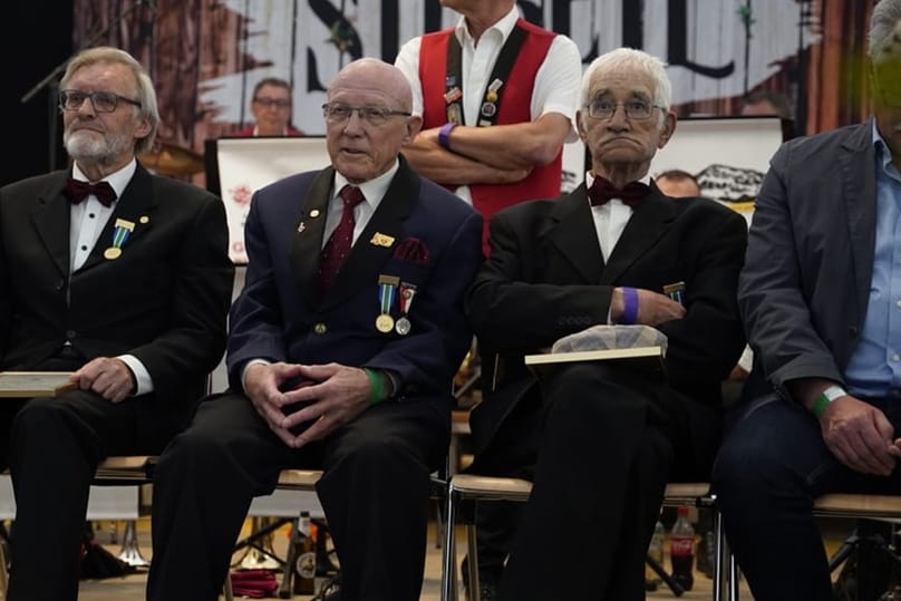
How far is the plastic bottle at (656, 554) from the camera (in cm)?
1267.2
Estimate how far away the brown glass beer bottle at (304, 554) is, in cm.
1034.3
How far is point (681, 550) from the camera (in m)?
11.03
